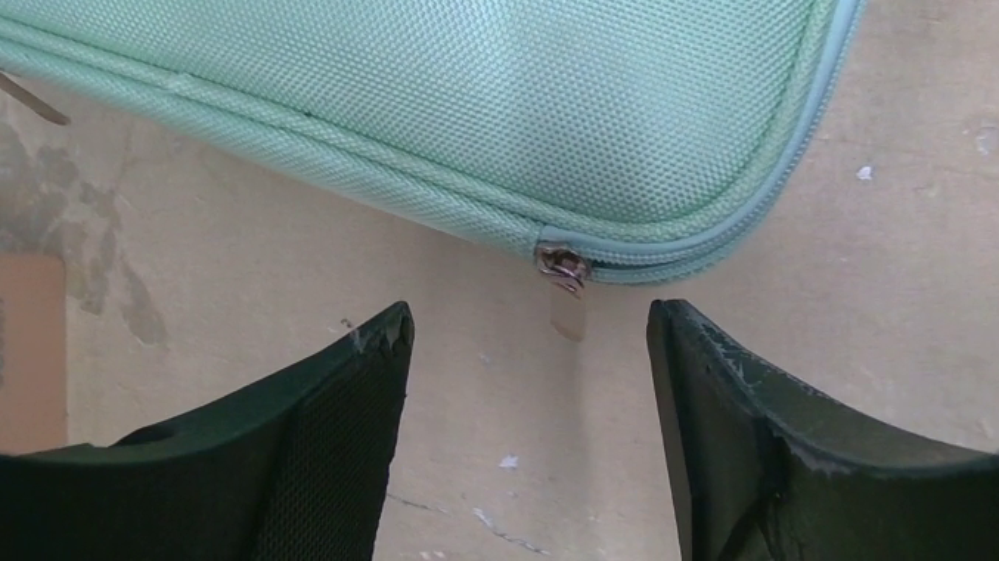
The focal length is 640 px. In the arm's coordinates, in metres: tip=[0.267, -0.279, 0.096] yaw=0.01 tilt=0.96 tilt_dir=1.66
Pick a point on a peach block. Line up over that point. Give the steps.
Peach block: at (0, 347)
Spot straight below the gripper: (579, 309)
Offset right in the image ~ -0.197 m
Offset up in the image ~ -0.013 m
Image right, in the arm's axes = (cos(yaw), sin(yaw)) = (cos(0.01), sin(0.01)) = (1.000, 0.010)
Image up, in the arm's axes = (-sin(yaw), cos(yaw)) = (-0.010, 1.000)
Move = offset right * image right + offset up * image up = -0.197 * (1.000, 0.010) + (-0.013) * (-0.010, 1.000) = (-0.197, -0.015) m
New position = tip + move = (0.267, -0.279) + (-0.197, -0.015) = (0.070, -0.294) m
Length of the move = sqrt((-0.197)**2 + (-0.015)**2) = 0.198 m
Lined up before moving (within 0.02 m)? 0.198 >= 0.02, so no
